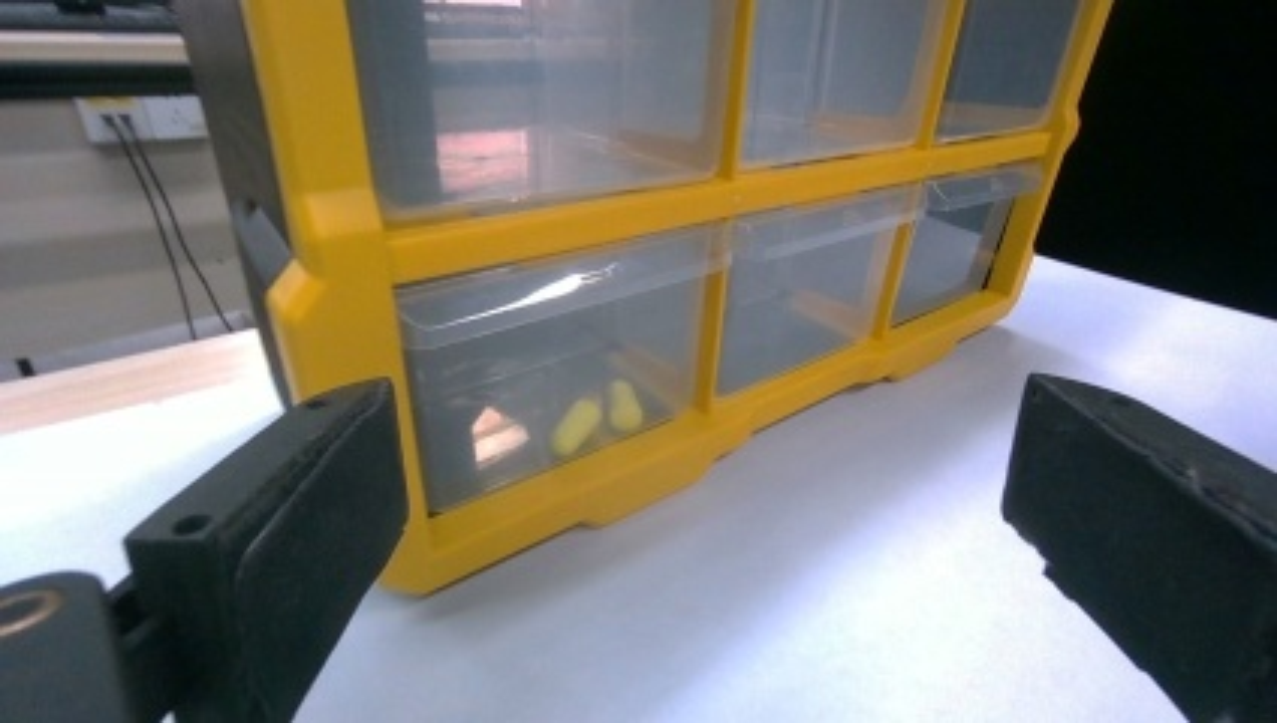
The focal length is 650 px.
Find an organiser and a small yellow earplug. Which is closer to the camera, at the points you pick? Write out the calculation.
Organiser: pixel (959, 227), depth ≈ 35.1 cm
Small yellow earplug: pixel (582, 417), depth ≈ 22.9 cm
Comparison: 22.9 < 35.1
Closer: small yellow earplug
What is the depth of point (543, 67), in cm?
17.1
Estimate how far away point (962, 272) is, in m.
0.375
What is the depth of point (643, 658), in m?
0.194
